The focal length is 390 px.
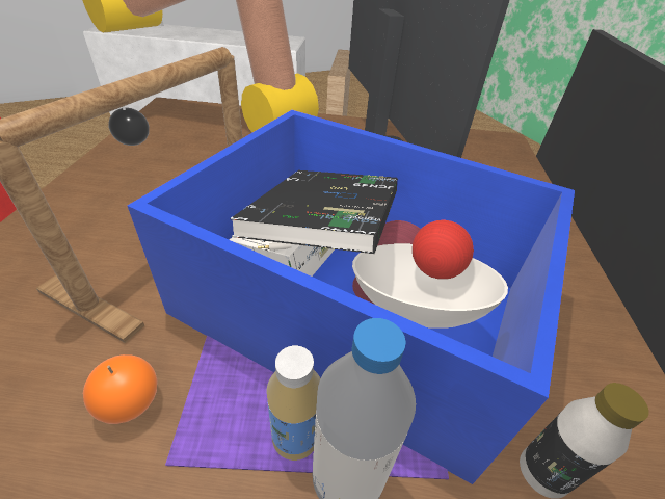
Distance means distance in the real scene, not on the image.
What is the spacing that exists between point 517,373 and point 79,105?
462mm

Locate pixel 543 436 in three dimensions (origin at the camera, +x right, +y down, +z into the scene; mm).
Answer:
(192, 169, 350)

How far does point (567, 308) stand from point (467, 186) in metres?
0.231

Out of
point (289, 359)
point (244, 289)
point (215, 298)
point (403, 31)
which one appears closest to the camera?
point (289, 359)

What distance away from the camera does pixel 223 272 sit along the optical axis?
1.215ft

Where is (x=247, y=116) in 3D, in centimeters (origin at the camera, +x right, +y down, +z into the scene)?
(-16.8, -26.3, 76.5)

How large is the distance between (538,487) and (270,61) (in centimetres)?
71.7

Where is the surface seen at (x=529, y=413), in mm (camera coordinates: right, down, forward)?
(140, 116, 275)

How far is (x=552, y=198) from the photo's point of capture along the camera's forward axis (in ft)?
1.521

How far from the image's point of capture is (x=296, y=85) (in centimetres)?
73.8

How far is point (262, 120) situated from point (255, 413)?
53.4 centimetres

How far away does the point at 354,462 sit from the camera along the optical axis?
26.0 centimetres

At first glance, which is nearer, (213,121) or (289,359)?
(289,359)

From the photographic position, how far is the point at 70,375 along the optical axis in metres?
0.429

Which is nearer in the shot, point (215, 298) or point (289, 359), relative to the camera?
point (289, 359)

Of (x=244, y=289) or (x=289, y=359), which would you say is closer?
(x=289, y=359)

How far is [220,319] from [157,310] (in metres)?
0.125

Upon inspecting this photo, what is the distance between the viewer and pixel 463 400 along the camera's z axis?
0.303 meters

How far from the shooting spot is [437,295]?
17.72 inches

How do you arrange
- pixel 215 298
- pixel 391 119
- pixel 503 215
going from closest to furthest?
pixel 215 298
pixel 503 215
pixel 391 119

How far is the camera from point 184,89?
1.408m

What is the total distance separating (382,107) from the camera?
0.712 m

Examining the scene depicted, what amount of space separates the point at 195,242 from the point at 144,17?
655mm
